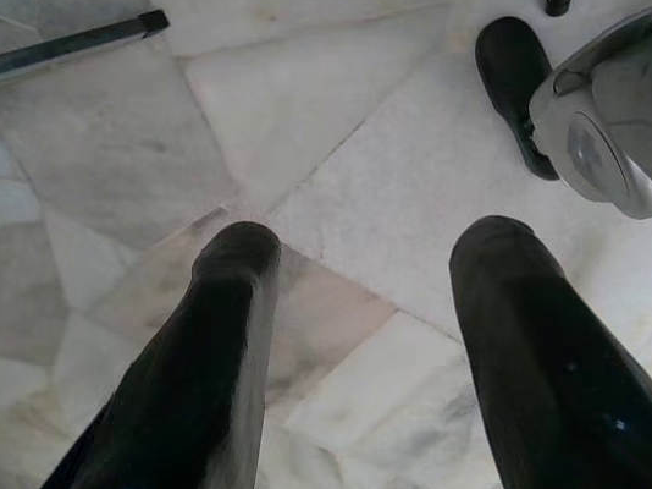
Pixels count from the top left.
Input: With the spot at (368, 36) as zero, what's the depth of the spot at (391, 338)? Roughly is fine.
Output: 14 centimeters
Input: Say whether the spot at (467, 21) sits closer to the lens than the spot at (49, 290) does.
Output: Yes
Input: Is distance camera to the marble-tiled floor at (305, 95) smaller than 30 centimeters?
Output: No
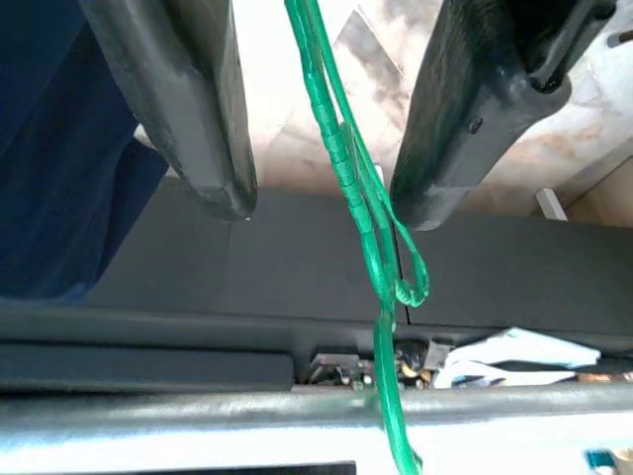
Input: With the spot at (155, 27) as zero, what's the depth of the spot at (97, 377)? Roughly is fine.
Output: 72 centimeters
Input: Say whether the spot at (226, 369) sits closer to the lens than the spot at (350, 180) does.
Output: No
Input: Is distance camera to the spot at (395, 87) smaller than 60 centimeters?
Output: No
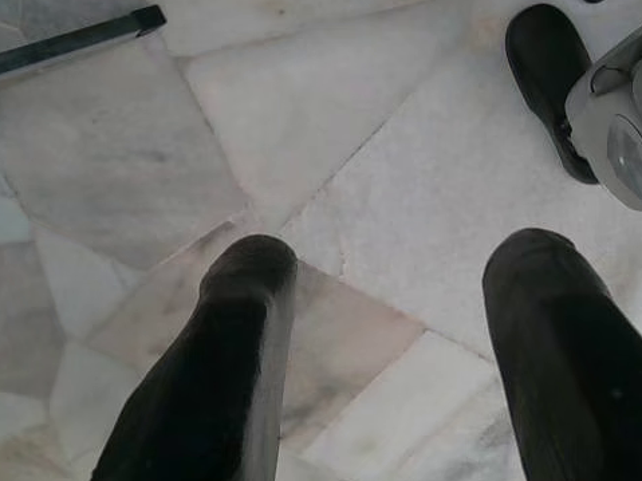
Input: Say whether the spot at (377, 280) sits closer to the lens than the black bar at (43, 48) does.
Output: No
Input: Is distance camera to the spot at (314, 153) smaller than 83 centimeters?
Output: Yes
